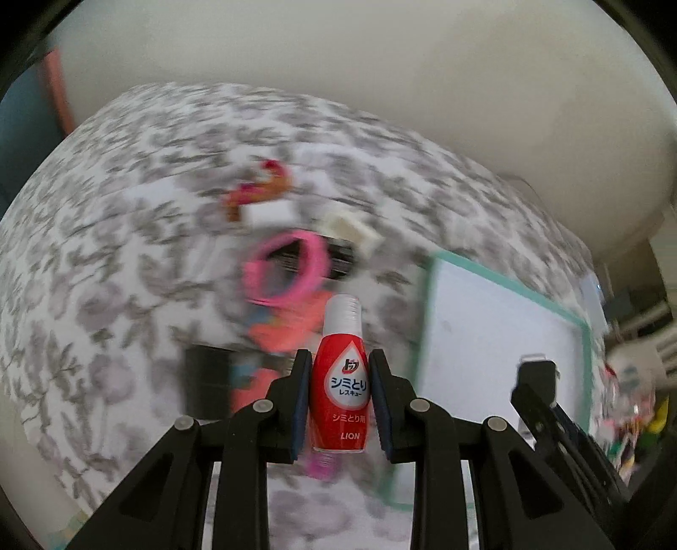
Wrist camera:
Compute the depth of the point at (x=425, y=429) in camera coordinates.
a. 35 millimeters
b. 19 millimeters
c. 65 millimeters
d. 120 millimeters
c. 65 millimeters

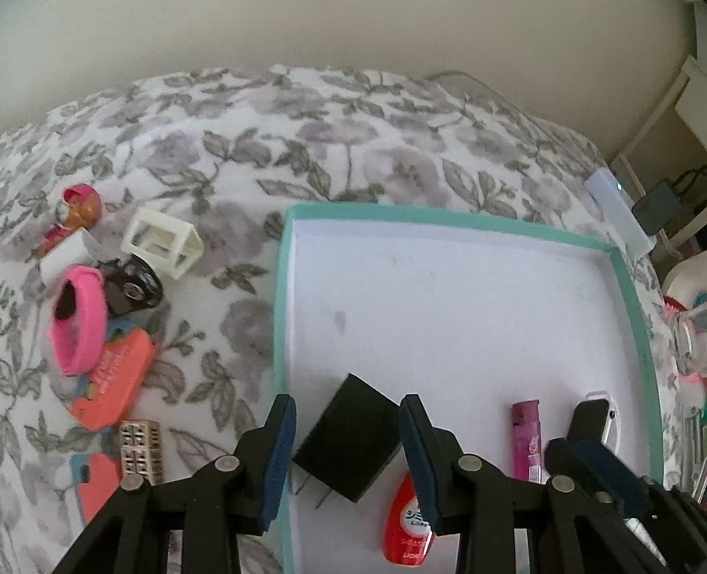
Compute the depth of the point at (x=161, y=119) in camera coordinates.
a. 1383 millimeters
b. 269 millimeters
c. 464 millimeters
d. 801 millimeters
b. 269 millimeters

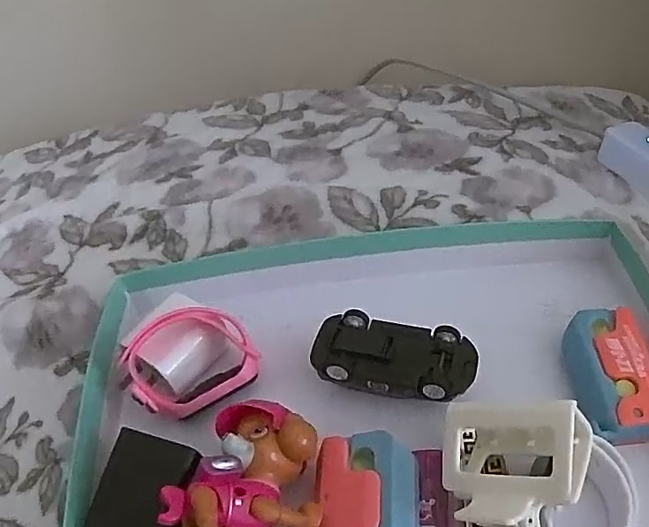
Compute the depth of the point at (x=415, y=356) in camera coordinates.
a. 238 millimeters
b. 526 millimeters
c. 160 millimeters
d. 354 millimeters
a. 238 millimeters

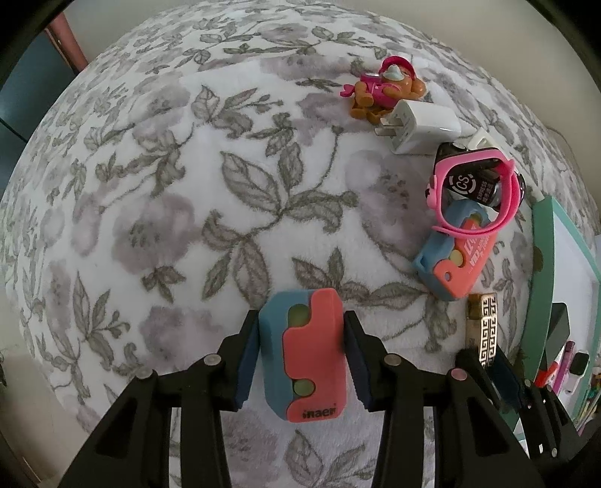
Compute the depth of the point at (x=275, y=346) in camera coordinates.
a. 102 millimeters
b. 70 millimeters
a. 102 millimeters

